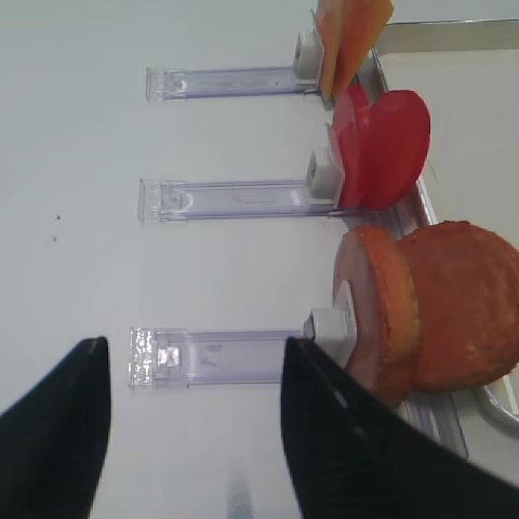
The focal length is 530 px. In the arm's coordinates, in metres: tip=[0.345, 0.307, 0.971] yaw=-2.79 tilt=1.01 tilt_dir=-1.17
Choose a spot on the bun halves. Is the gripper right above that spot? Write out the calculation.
Bun halves: at (450, 314)
Where the gripper would land: (222, 509)
Gap right in the image: about 0.122 m
Gap up in the image: about 0.079 m
Image right, in the arm's axes = (cos(yaw), sin(yaw)) = (cos(-2.79), sin(-2.79)) = (-0.939, -0.344)
Image up, in the arm's axes = (-sin(yaw), cos(yaw)) = (0.344, -0.939)
Move = gap right * image right + gap up * image up = 0.122 * (-0.939, -0.344) + 0.079 * (0.344, -0.939) = (-0.087, -0.116) m
New position = tip + move = (0.345, 0.307) + (-0.087, -0.116) = (0.258, 0.191) m
Distance to move = sqrt((-0.087)^2 + (-0.116)^2) = 0.145 m
Lined up (within 0.02 m)? 0.145 >= 0.02, so no
